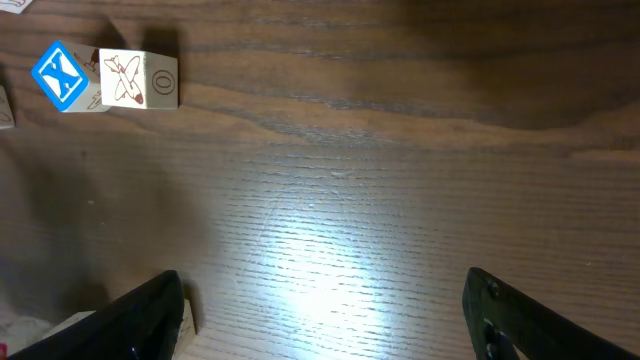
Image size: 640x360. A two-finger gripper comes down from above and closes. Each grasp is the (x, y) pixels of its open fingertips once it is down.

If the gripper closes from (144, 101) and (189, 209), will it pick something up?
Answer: No

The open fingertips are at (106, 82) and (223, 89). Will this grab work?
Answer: No

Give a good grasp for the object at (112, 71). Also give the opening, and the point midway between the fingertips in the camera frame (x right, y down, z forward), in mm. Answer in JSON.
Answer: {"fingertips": [[132, 21], [177, 137]], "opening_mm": 72, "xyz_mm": [-98, -59, 195]}

